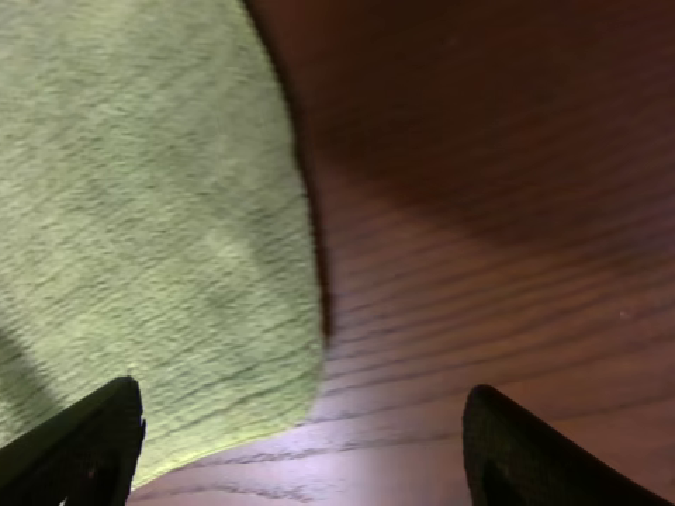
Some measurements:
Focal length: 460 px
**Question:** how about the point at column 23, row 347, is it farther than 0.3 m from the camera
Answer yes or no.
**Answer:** no

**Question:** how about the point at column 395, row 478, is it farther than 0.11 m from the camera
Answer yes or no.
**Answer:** yes

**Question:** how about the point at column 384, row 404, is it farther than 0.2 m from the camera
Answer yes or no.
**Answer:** no

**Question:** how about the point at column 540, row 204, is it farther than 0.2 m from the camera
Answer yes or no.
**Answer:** no

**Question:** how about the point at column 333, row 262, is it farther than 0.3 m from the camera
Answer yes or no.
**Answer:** no

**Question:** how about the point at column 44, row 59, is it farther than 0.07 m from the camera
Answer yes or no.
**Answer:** yes

